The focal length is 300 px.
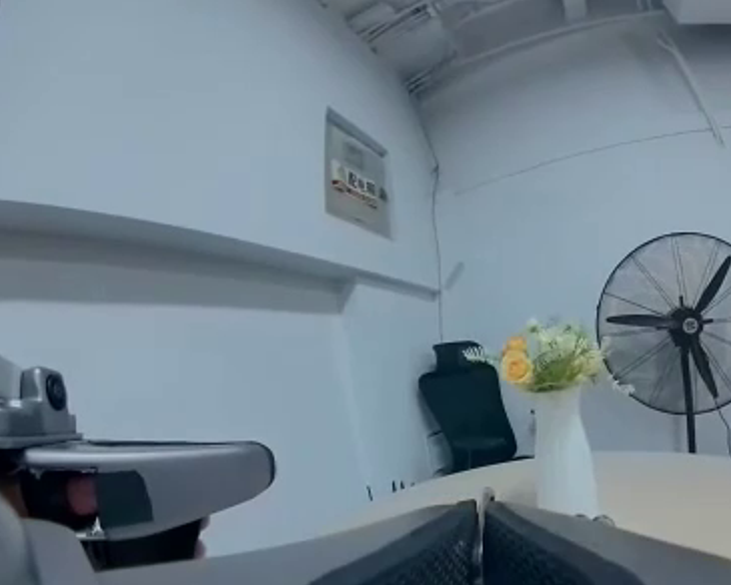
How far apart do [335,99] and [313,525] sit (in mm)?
1809

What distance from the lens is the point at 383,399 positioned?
130.5cm

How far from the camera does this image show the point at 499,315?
1629 mm

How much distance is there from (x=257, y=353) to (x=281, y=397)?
0.562 ft

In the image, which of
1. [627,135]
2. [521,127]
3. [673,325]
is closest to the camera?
[673,325]

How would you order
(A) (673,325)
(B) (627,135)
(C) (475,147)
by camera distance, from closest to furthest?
(A) (673,325), (B) (627,135), (C) (475,147)

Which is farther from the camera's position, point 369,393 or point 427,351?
point 427,351

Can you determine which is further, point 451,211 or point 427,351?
point 451,211

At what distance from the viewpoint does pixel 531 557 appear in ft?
0.159

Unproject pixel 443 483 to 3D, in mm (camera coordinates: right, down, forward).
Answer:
(167, 476, 645)

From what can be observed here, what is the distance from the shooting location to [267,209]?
1.043 metres

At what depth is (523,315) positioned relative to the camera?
1.533 m

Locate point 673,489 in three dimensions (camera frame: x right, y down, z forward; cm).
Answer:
(50.5, 33.4, 26.1)

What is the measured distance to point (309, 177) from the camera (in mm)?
1220

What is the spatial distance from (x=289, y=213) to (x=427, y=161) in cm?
134.3

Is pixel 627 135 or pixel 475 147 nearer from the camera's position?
pixel 627 135

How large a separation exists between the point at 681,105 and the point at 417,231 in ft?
5.889

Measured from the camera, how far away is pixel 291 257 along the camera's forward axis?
1.120m

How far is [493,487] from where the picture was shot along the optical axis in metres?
0.539

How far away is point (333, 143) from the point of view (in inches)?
56.02

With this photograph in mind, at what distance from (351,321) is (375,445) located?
542 millimetres

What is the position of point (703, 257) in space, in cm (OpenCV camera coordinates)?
(128.3, -22.3, 71.5)

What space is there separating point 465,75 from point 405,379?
7.038 ft
